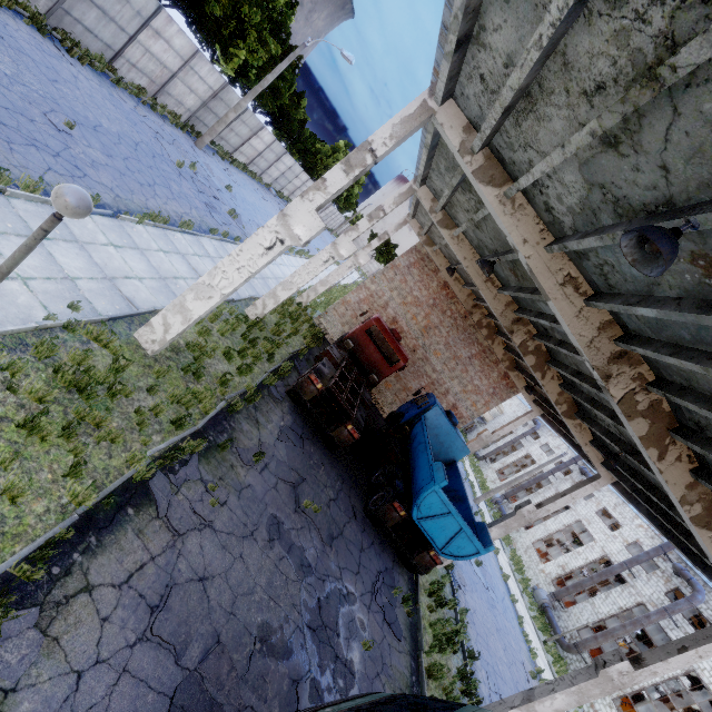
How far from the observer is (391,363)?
18.2 m

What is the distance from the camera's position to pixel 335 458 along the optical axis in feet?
42.7

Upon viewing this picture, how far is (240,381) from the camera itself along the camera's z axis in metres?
10.6

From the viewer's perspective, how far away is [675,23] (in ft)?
8.66

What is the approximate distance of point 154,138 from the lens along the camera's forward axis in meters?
16.3

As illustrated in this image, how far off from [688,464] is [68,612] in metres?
10.7

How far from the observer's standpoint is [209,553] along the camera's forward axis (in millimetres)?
6402

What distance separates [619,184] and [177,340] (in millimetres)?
9321

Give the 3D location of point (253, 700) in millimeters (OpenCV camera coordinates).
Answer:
(-1607, 5376, 5559)

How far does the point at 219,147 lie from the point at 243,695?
2998 cm

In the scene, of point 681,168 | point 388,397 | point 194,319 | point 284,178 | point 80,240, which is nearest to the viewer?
point 681,168

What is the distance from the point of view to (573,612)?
27641 millimetres

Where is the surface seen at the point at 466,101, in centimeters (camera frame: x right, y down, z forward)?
(187, -430, 603)

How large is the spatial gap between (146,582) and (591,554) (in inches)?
1462

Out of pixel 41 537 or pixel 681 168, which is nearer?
pixel 681 168

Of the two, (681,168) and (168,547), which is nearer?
(681,168)

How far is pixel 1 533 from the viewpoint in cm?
421

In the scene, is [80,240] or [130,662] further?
[80,240]

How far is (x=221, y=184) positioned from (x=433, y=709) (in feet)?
80.4

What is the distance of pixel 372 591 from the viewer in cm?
1008

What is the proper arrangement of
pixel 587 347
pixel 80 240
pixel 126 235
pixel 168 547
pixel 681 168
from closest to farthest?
pixel 681 168 → pixel 168 547 → pixel 587 347 → pixel 80 240 → pixel 126 235

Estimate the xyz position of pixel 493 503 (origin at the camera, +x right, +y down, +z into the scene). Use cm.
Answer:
(1517, 1628, 3931)

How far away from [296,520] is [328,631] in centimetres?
242
